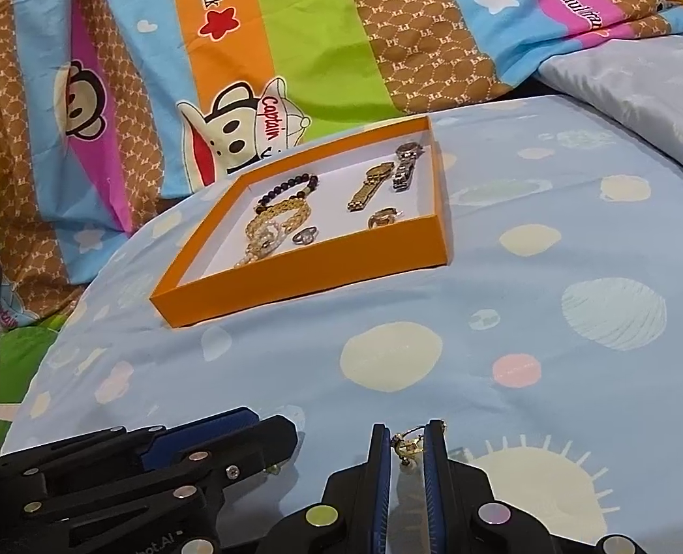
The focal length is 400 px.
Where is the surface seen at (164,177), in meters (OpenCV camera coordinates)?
(-0.308, -0.178, 0.640)

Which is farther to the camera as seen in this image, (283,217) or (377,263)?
(283,217)

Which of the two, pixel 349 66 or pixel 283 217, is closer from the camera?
pixel 283 217

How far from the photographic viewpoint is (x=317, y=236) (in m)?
0.31

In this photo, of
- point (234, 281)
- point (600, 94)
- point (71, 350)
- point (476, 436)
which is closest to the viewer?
point (476, 436)

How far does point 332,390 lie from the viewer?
7.05 inches

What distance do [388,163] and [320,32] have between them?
0.34 m

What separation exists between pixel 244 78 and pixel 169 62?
0.479ft

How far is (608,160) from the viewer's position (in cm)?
25.0

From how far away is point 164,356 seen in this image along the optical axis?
26.6 cm

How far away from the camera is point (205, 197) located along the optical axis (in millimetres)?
527

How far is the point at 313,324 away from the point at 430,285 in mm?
66

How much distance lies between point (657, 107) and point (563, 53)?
0.25 metres

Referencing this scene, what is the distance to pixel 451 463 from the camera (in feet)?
0.30

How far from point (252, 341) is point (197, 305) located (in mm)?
60

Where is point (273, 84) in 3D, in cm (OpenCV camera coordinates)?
(-11.3, -29.6, 56.7)

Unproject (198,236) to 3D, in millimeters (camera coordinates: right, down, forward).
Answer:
(-126, -38, 342)

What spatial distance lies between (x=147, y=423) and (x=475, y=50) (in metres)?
0.56

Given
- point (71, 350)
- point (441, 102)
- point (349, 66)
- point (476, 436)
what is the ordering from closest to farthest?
point (476, 436) < point (71, 350) < point (441, 102) < point (349, 66)

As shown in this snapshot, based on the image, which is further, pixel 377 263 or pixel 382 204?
pixel 382 204

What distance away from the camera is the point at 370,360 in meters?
0.18

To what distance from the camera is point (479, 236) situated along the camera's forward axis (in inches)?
9.00

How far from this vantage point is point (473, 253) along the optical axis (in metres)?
0.22
